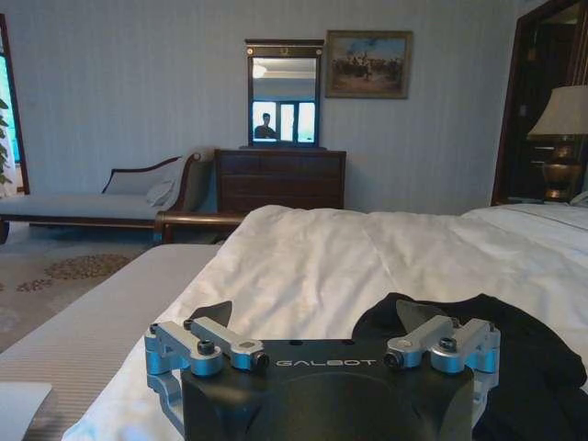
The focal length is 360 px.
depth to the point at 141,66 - 3.46 metres.
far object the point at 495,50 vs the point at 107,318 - The point at 495,50.
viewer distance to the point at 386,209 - 3.70 metres.
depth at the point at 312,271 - 0.91 metres.
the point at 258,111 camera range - 3.50 metres.
